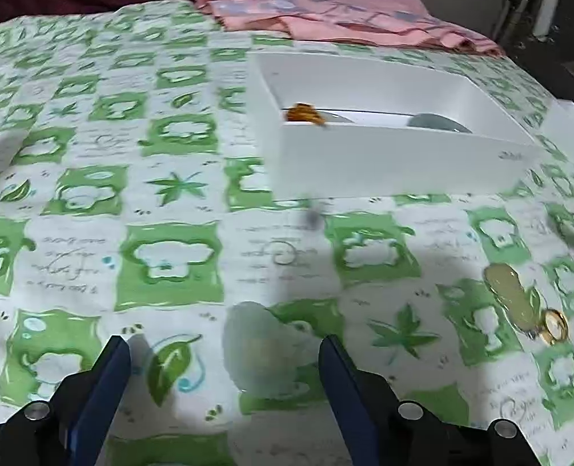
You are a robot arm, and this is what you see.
Q1. Estimate how far from the lens the surface at (67, 439) is.
(A) 5.5 cm
(B) 3.0 cm
(C) 1.6 cm
A1. A

Q2. Give an estimate of the distance between the surface at (200, 238) and the surface at (501, 129).
(A) 23.0 cm
(B) 111.2 cm
(C) 50.6 cm
A2. A

Q3. Which is further off, the surface at (143, 318) or the surface at (369, 112)?
(A) the surface at (369, 112)
(B) the surface at (143, 318)
A3. A

